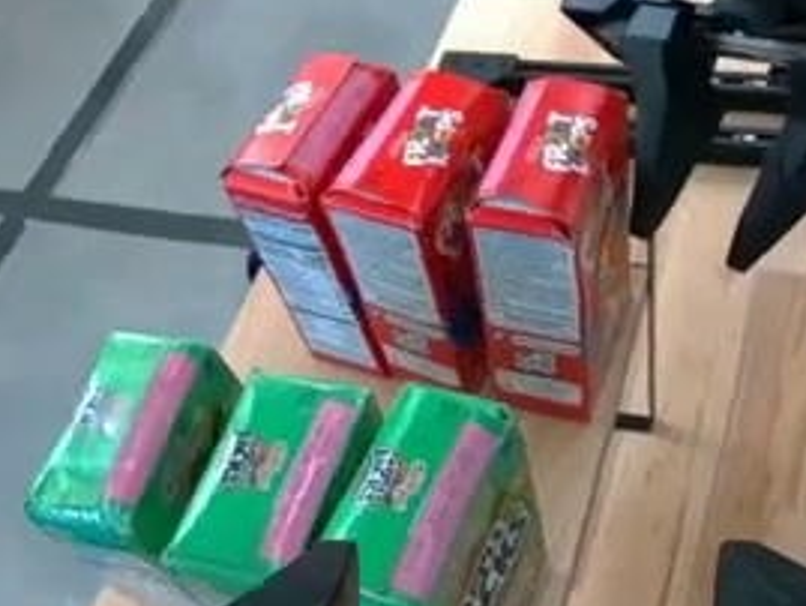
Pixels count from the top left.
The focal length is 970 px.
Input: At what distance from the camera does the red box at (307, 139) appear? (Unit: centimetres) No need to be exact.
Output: It's about 37 cm away.
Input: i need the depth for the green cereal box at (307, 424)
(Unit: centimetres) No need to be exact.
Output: It's 30 cm away.
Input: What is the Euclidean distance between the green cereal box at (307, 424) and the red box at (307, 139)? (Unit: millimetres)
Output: Around 126 mm.
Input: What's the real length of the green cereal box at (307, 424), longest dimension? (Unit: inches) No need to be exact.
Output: close to 3 in
